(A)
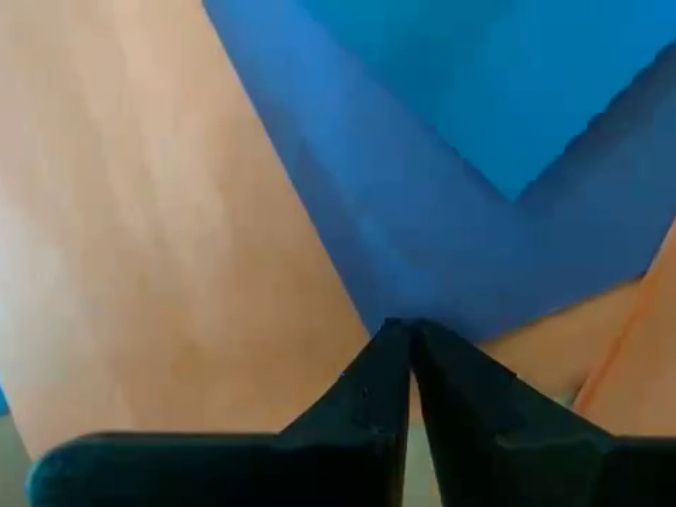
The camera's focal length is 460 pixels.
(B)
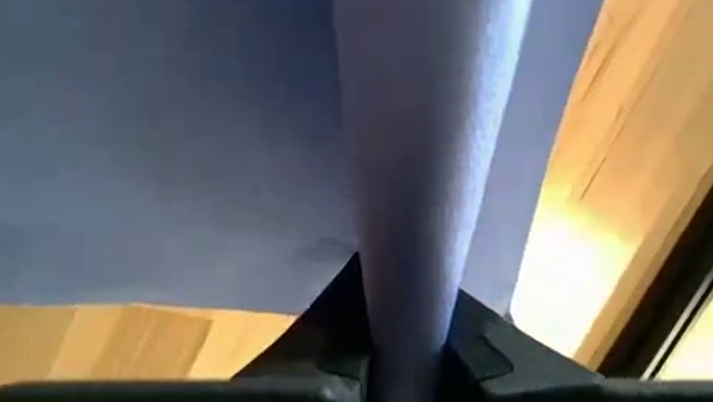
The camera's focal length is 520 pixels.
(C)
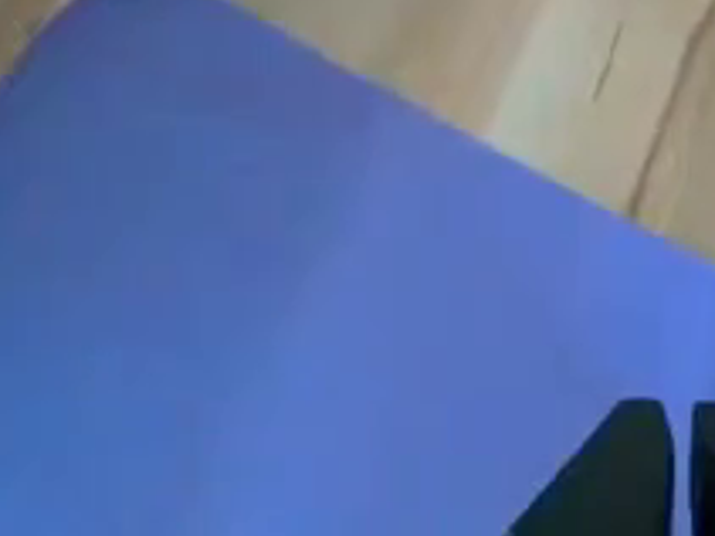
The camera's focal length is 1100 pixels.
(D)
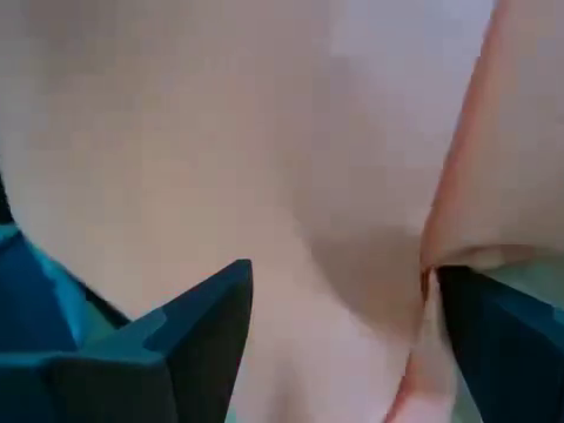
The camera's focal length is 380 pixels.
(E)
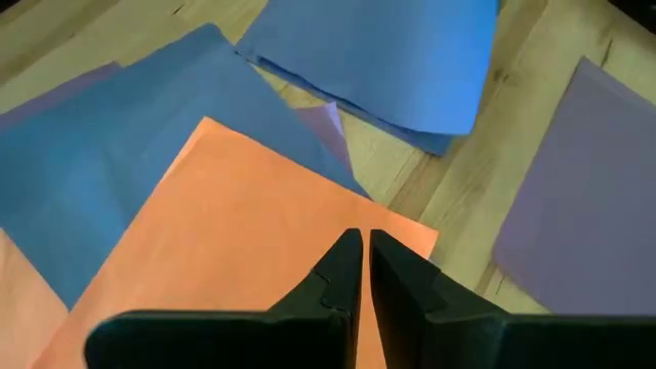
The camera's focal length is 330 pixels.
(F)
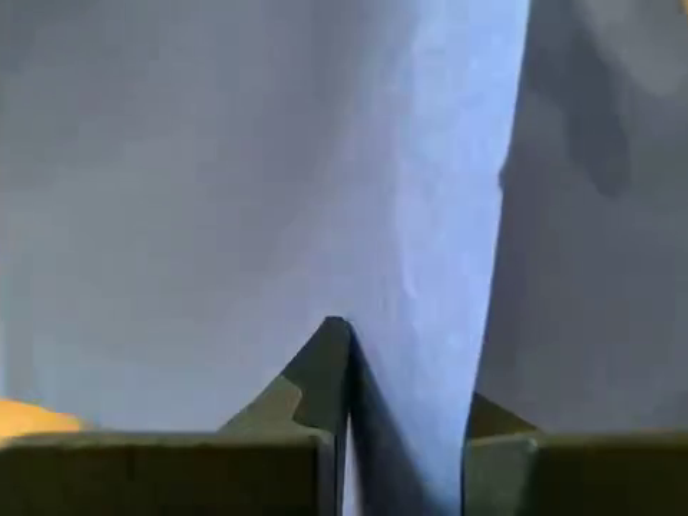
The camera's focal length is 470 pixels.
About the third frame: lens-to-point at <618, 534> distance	7.4 centimetres
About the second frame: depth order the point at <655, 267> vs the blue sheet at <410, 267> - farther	the point at <655, 267>
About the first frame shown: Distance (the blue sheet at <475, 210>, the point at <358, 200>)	2.7 centimetres
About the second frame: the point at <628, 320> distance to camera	30.0 centimetres
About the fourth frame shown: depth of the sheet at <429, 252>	10.2 centimetres
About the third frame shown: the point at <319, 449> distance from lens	26.5 centimetres
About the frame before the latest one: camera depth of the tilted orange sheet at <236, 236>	27.4 centimetres
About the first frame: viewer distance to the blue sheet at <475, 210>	10.1 centimetres
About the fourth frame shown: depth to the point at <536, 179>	8.3 centimetres
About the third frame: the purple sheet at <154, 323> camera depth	28.7 centimetres
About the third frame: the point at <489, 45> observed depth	28.3 centimetres
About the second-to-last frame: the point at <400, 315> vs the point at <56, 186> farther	the point at <56, 186>
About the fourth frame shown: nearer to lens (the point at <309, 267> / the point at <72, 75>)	the point at <309, 267>
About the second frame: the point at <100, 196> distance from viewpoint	15.0 centimetres
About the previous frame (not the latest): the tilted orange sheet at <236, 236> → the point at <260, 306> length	6.0 centimetres
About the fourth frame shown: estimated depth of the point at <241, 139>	13.5 centimetres
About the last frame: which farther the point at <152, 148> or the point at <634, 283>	the point at <152, 148>
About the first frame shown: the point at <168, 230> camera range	11.2 centimetres
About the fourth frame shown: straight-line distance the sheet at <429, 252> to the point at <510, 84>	4.6 centimetres
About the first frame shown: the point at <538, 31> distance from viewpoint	9.2 centimetres
